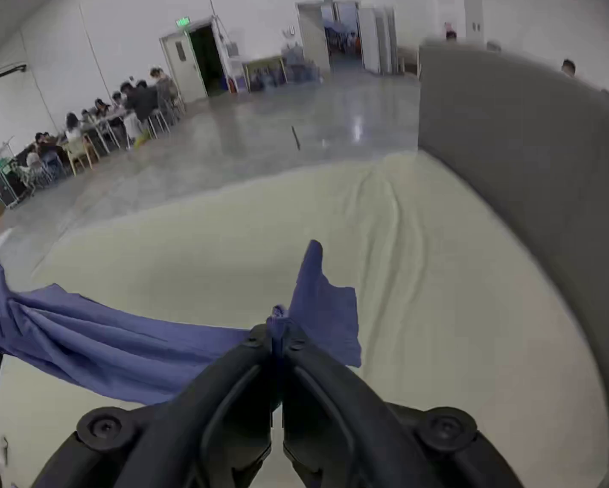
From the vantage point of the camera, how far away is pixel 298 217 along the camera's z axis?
2.409 feet

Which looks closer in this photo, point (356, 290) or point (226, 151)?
point (356, 290)

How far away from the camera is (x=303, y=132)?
2545 mm

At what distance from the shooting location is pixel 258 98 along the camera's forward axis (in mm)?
4298

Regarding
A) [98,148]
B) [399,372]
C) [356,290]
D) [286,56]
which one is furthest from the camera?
[286,56]

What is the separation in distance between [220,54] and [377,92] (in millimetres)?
4053

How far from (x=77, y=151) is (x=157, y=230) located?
4.830 m

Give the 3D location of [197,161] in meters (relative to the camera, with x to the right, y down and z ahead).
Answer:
(-1.169, -0.902, 2.388)

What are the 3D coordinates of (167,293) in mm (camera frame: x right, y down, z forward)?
(-370, 141, 582)

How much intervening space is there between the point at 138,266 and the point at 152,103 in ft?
13.778

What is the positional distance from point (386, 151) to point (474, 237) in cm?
171.4

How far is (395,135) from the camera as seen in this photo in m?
2.295

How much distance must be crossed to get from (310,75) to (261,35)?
1.730 metres

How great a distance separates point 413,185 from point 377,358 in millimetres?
599

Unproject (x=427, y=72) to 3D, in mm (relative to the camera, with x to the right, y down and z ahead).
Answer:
(493, -634, 699)

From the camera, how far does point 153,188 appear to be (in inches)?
82.96

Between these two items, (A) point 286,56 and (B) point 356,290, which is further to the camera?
(A) point 286,56

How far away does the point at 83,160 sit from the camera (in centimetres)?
356.1

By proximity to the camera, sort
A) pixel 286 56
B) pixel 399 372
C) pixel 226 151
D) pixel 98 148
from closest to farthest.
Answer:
pixel 399 372
pixel 226 151
pixel 98 148
pixel 286 56

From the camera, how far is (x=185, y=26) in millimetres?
3855

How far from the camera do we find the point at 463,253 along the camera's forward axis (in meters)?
0.558

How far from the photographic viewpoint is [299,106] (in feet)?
11.149
